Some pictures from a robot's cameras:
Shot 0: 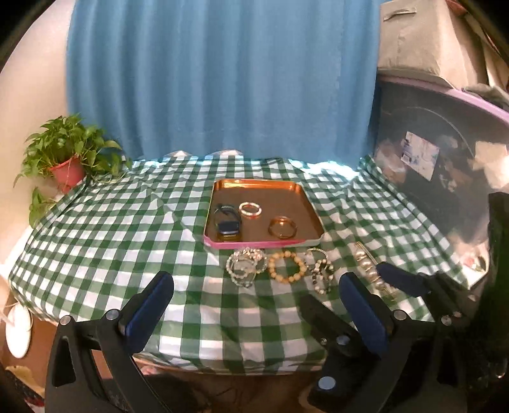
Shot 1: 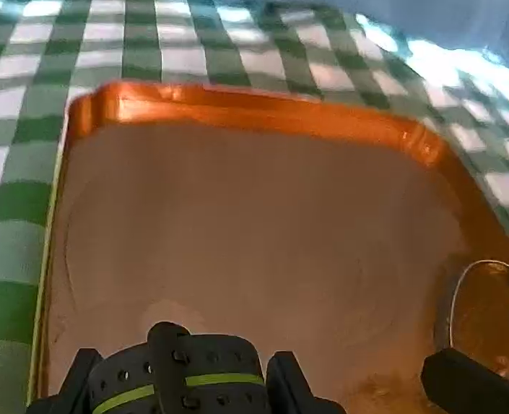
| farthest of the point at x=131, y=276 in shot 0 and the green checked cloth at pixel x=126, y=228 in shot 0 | green checked cloth at pixel x=126, y=228 in shot 0 |
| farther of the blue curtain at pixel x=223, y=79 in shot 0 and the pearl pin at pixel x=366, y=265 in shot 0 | blue curtain |
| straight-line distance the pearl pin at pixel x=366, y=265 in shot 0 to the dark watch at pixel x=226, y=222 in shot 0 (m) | 0.30 |
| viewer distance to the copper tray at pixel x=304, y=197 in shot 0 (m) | 0.53 |
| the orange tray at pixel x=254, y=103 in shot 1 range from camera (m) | 0.27 |
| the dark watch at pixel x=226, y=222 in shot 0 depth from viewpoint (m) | 0.41 |
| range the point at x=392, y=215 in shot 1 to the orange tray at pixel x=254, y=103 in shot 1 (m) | 0.11 |
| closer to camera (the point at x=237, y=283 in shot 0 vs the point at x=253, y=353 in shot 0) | point at x=253, y=353 in shot 0 |
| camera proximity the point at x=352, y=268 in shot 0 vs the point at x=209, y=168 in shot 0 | point at x=352, y=268 in shot 0 |
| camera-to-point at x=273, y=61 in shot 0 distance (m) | 0.48 |
